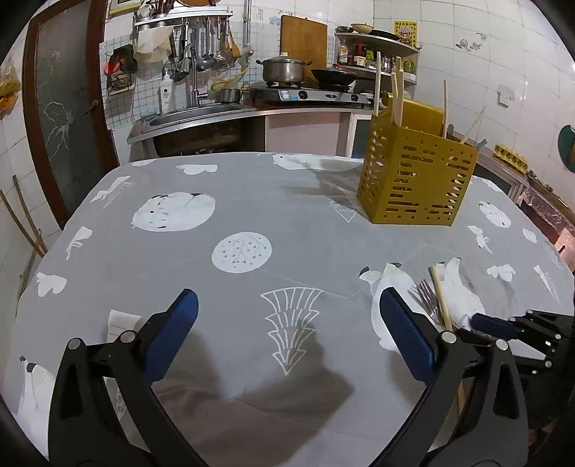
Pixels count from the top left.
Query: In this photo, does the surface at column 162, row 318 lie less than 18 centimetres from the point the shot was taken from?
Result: Yep.
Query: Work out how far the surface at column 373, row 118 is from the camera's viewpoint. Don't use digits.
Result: Twenty-five centimetres.
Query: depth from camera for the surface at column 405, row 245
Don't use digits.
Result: Twenty-four centimetres.
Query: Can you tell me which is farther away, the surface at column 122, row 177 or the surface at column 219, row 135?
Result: The surface at column 219, row 135.
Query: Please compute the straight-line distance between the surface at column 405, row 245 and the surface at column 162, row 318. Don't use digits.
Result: Twenty-five centimetres.
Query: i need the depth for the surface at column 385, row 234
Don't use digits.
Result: Twenty-five centimetres.
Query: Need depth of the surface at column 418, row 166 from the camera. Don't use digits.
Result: Twenty-two centimetres.
